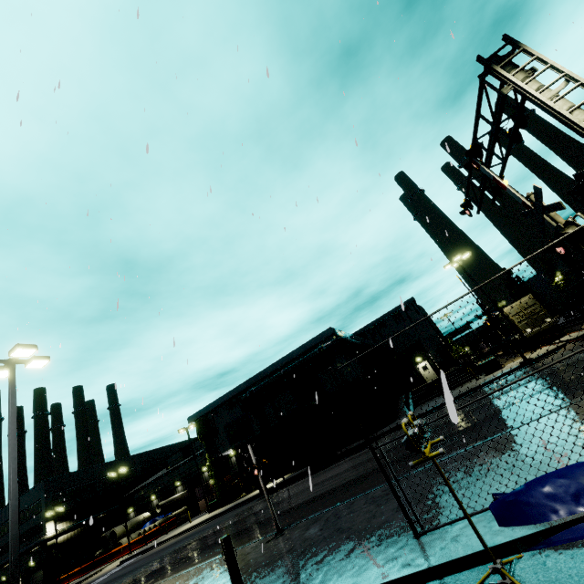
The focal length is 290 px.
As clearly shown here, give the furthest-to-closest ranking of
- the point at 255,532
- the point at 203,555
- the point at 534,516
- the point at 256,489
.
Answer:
the point at 256,489 > the point at 203,555 > the point at 255,532 > the point at 534,516

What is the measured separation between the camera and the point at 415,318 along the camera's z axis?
185 feet

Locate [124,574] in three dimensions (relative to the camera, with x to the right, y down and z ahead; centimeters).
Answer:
(-1271, 2143, 2216)

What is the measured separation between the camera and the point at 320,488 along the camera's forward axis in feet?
50.3

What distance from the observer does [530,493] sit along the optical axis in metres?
3.99

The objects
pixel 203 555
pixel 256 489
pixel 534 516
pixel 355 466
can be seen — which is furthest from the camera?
pixel 256 489

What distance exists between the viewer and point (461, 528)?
4492mm

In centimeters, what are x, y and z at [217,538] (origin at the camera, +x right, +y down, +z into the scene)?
(-420, 1395, 1650)

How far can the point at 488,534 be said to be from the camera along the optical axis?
13.2 feet

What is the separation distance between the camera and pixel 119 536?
41625 millimetres

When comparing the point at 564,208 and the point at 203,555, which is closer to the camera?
the point at 564,208

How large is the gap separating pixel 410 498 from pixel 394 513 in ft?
2.00

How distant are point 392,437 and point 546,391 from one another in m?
11.2

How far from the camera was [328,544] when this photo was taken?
6.58 meters

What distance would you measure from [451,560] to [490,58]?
1186 centimetres

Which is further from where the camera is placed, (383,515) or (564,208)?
(564,208)

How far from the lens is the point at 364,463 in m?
16.1

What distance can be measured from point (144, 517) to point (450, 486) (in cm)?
5870

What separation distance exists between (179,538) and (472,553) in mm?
32649

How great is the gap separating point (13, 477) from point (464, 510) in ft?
45.6

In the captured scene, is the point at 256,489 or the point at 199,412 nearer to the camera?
the point at 256,489

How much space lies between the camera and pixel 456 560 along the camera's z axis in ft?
12.7

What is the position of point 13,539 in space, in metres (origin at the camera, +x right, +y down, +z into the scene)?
(-8.84, 7.85, 9.26)
